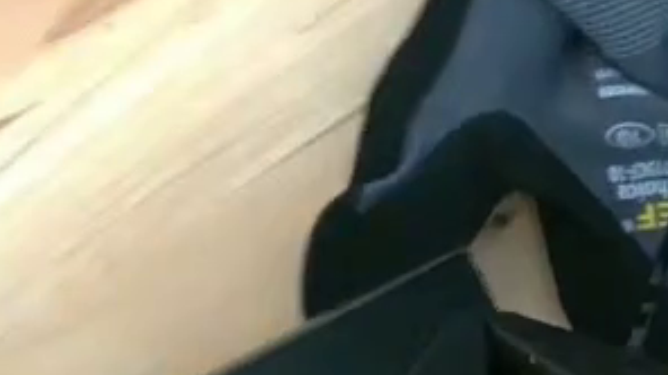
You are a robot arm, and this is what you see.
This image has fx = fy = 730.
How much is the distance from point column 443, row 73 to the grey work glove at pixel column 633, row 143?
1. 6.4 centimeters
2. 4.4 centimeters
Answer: 2. 4.4 centimeters
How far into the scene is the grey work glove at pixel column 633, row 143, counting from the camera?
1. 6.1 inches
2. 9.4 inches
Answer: 1. 6.1 inches
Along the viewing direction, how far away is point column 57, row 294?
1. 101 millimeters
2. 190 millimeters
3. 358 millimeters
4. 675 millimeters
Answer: 2. 190 millimeters
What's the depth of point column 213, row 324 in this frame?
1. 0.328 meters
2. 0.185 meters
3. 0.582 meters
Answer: 2. 0.185 meters
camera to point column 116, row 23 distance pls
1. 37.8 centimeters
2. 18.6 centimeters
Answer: 2. 18.6 centimeters
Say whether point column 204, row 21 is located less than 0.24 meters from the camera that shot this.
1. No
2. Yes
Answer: 2. Yes
